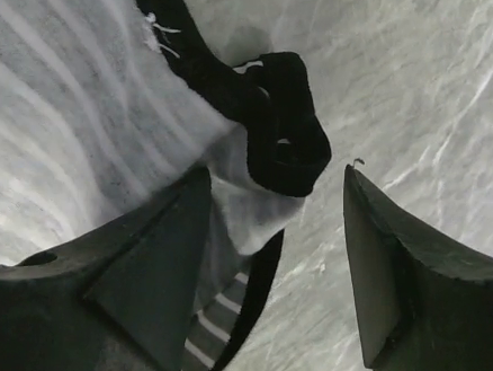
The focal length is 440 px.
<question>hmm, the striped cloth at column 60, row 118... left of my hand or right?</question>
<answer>I'm going with left.</answer>
